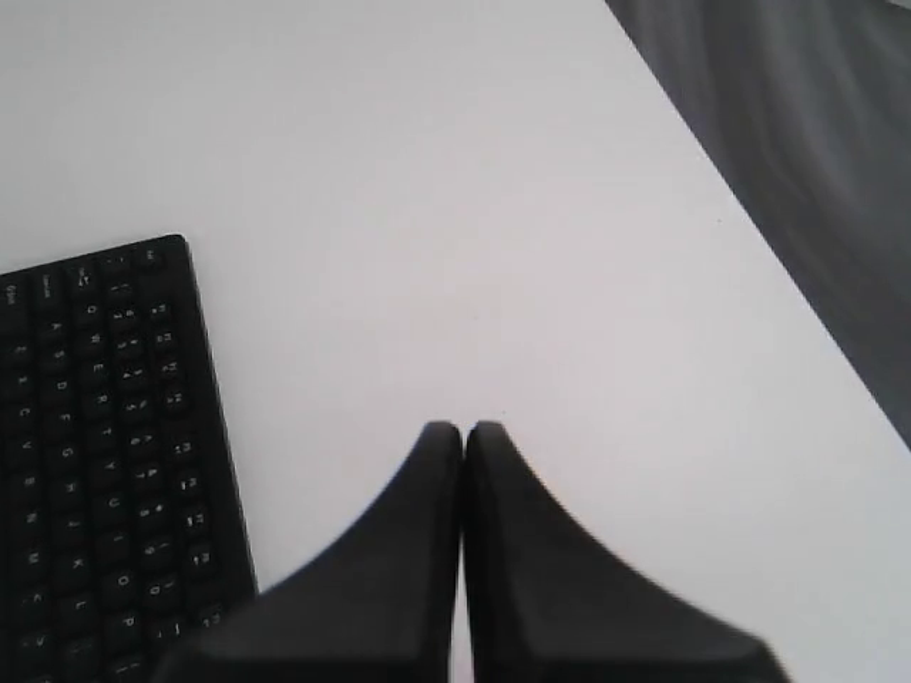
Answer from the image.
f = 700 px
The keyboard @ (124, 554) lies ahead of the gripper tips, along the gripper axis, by 18.0 cm.
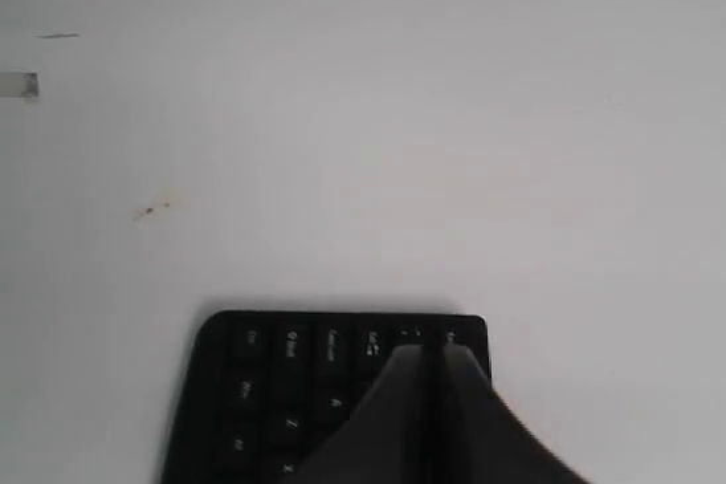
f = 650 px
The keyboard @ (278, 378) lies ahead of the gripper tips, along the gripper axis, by 16.0 cm.
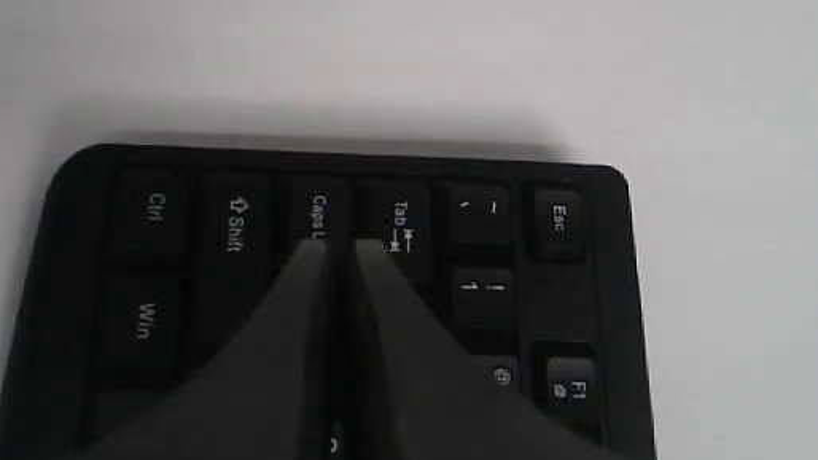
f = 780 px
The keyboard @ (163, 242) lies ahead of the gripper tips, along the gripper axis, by 5.6 cm.
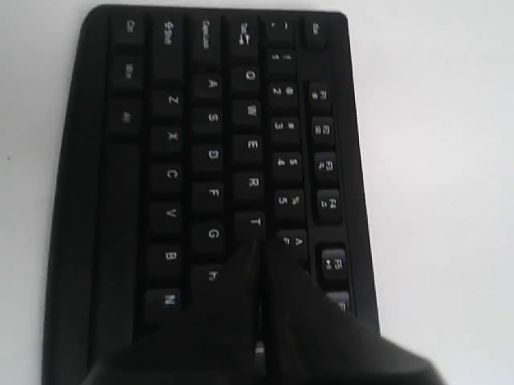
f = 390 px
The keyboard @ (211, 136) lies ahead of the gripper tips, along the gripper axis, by 8.6 cm.
